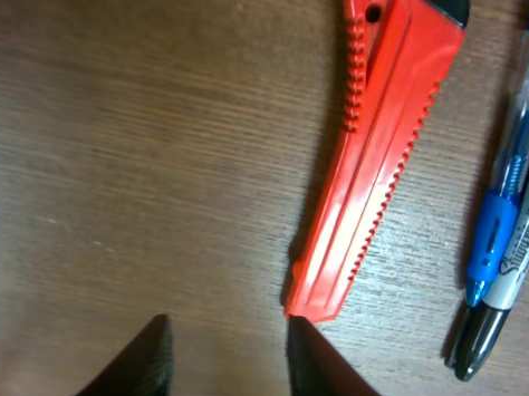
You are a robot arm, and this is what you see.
Question: Which piece, left or right, would the blue pen at <526, 109> land in if the picture were sliced top to bottom at a point between the blue pen at <526, 109> and the orange utility knife at <406, 32>?
Answer: right

Question: In standard image coordinates, where y grows downward, which of the orange utility knife at <406, 32> or the blue pen at <526, 109> has the larger y value?
Answer: the blue pen

Question: Which direction, right or left as seen in the image, should the orange utility knife at <406, 32> be nudged to get it closer to the blue pen at <526, 109>?
Answer: right

